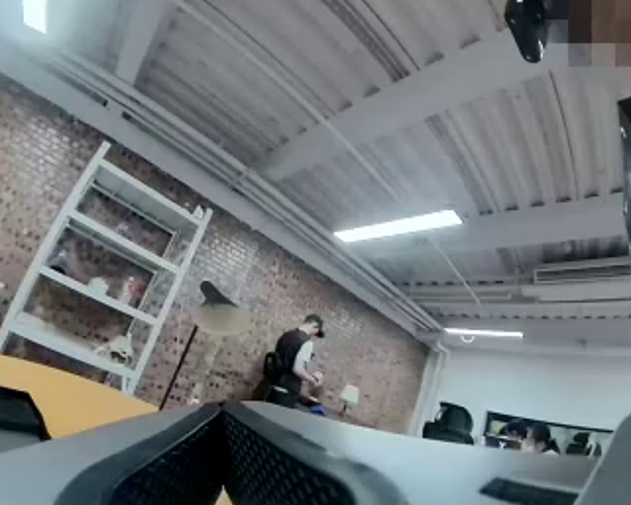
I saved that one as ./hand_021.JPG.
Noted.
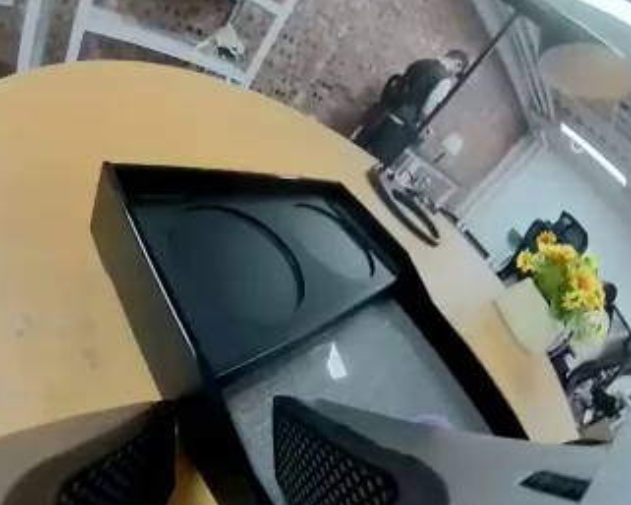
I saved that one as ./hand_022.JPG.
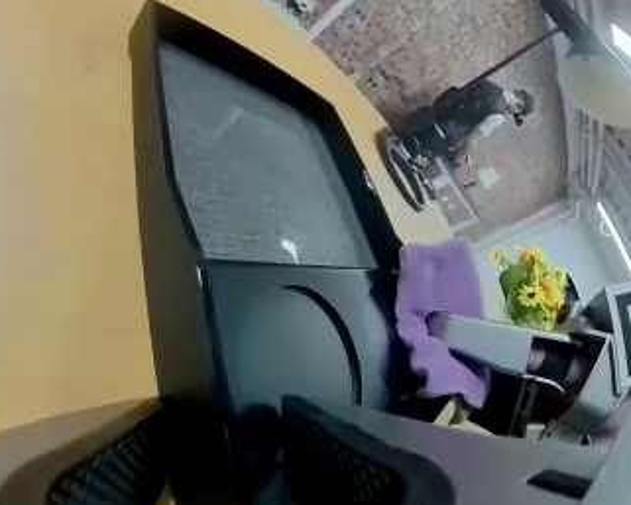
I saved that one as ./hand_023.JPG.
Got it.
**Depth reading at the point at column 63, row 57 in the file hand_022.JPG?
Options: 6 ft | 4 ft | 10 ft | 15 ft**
4 ft

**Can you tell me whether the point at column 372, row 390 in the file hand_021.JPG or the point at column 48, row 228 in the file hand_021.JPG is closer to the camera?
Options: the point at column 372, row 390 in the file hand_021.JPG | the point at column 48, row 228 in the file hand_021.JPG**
the point at column 48, row 228 in the file hand_021.JPG

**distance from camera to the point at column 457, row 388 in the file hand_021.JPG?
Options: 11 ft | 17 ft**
17 ft

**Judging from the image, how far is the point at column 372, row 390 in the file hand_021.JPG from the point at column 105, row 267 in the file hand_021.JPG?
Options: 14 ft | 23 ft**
14 ft

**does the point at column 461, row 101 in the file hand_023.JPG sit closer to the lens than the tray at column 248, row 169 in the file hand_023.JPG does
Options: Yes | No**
No

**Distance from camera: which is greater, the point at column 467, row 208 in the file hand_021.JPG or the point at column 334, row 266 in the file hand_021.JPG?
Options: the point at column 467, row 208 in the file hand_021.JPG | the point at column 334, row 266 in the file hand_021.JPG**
the point at column 334, row 266 in the file hand_021.JPG

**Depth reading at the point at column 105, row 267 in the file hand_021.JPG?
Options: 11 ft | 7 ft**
7 ft

